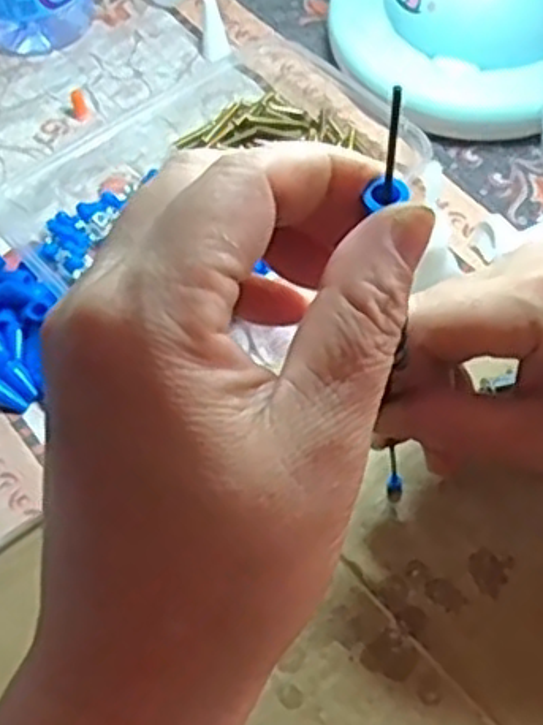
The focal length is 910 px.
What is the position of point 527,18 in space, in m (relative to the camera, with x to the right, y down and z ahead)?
(0.119, -0.160, 0.415)

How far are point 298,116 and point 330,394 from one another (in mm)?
280

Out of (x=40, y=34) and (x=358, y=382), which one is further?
(x=40, y=34)

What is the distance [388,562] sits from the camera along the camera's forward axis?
0.321 meters

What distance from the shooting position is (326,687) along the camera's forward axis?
29.8cm

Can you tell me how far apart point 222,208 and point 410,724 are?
7.72 inches

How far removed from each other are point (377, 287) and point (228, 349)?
0.033m

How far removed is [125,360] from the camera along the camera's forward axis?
160 millimetres

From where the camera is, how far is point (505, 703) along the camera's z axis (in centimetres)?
29.3

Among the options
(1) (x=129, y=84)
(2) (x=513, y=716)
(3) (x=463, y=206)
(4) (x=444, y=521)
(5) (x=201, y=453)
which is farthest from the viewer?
(1) (x=129, y=84)

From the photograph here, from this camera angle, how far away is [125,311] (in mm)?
161

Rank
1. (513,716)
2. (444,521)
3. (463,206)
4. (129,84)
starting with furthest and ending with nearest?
(129,84)
(463,206)
(444,521)
(513,716)

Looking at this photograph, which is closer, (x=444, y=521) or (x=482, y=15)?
(x=444, y=521)

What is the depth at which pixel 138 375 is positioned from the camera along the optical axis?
0.159 meters

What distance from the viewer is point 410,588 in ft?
1.032

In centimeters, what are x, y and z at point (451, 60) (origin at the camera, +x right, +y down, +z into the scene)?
(8.4, -14.1, 42.0)

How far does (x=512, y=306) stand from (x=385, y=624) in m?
0.125

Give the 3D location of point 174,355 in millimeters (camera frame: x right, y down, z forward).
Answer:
(-17, -1, 160)

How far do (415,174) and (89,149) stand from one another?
0.506ft

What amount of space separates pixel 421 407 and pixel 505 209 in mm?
175

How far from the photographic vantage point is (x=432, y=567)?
0.319m

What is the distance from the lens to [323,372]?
6.90 inches

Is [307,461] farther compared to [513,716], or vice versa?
[513,716]
